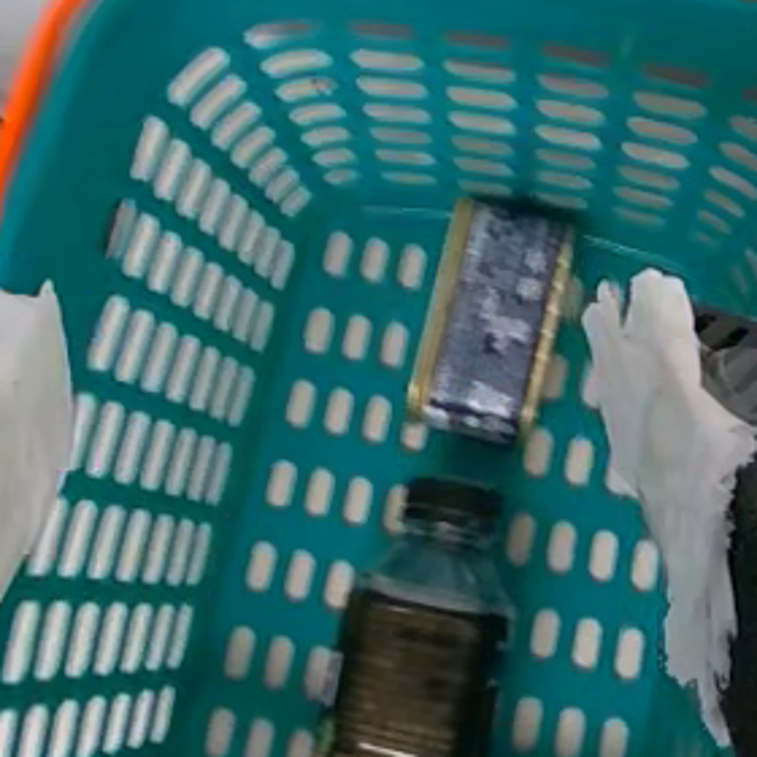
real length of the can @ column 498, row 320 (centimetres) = 10
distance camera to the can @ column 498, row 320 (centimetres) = 43
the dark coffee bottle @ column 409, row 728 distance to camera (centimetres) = 38
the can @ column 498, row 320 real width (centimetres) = 5
